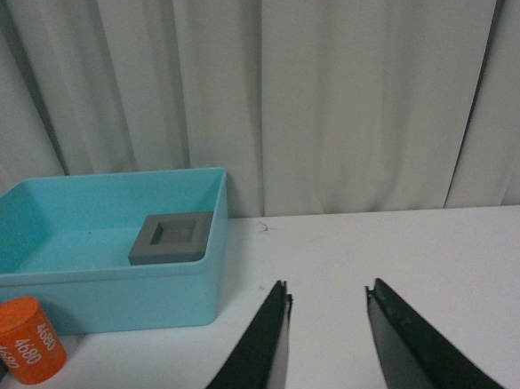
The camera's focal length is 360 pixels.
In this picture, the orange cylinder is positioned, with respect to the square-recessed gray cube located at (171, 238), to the left.
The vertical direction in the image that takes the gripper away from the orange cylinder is up.
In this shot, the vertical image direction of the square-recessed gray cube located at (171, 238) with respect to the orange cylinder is up.
